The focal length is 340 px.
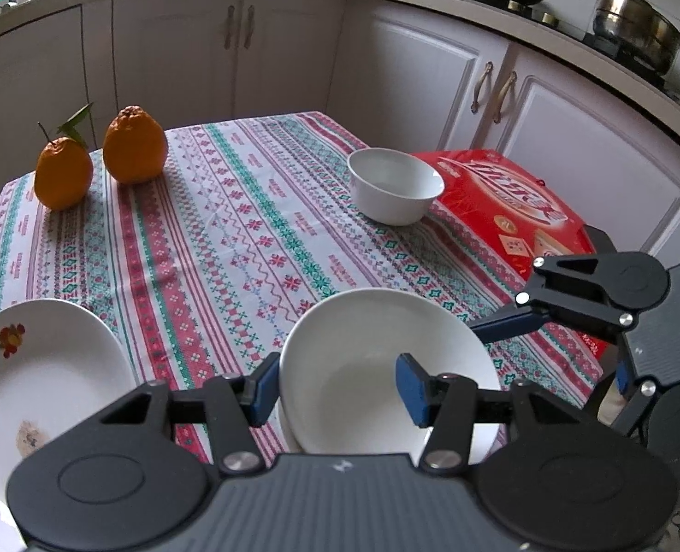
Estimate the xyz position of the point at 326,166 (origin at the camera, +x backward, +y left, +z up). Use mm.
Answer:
(-441, 19, 146)

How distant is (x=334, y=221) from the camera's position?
360 millimetres

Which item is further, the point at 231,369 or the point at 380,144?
the point at 380,144

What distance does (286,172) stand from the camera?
415 mm

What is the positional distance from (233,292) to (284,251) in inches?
2.64

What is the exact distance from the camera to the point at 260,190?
1.236 ft

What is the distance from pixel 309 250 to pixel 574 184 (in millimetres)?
644

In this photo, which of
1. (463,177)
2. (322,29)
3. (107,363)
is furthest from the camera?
(322,29)

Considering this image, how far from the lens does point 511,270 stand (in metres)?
0.360

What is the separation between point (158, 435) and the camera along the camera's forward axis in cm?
6.1

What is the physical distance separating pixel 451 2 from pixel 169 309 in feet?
2.857

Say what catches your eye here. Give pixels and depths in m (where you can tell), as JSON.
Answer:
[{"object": "small white bowl", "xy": [394, 183], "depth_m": 0.405}, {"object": "wide white bowl", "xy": [373, 361], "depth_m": 0.192}, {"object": "pot", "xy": [631, 10]}, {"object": "red box", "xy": [503, 204], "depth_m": 0.490}]

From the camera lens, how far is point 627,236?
1.776ft

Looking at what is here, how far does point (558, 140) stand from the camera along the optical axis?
0.607 meters

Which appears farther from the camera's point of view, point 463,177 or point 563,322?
point 463,177

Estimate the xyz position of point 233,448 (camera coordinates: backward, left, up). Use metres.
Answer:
(-0.062, 0.022, -0.036)

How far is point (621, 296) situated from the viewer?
0.428 feet

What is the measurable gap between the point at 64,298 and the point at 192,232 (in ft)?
0.467
